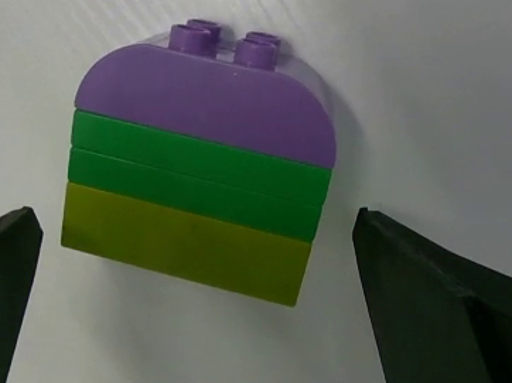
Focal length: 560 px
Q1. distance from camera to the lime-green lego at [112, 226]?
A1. 5.6 inches

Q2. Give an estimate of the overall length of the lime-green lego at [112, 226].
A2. 2.5 inches

